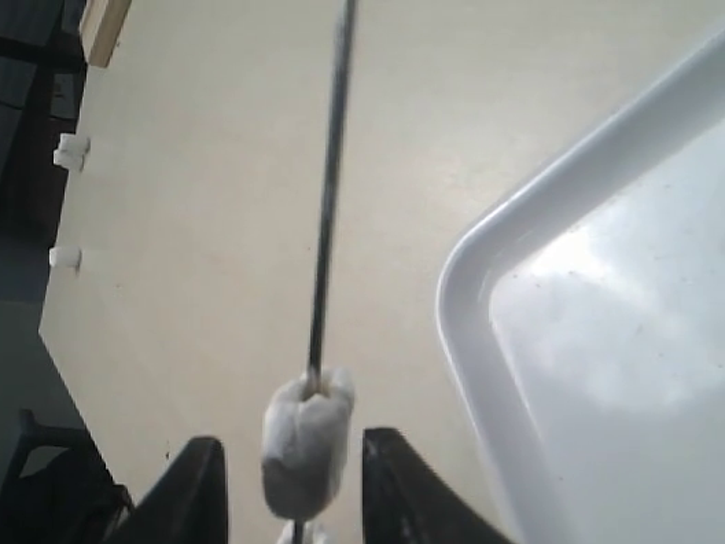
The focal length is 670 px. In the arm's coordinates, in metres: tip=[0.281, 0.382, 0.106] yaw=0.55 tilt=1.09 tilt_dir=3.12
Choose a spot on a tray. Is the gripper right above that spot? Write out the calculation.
Tray: at (582, 296)
Where the gripper would land: (657, 468)
Error right in the picture ≈ -0.019 m
Error up in the picture ≈ 0.049 m
Picture right, in the arm's axes = (cos(yaw), sin(yaw)) = (cos(0.55), sin(0.55)) = (0.853, 0.523)
Picture up, in the arm's axes = (-sin(yaw), cos(yaw)) = (-0.523, 0.853)
Move = error right · picture right + error up · picture up = -0.019 · (0.853, 0.523) + 0.049 · (-0.523, 0.853) = (-0.042, 0.032) m
Goal = tip + move = (0.281, 0.382) + (-0.042, 0.032) = (0.239, 0.414) m
Length of the move = √((-0.042)² + 0.032²) = 0.053 m
Lined up (within 0.02 m)? 0.053 ≥ 0.02, so no
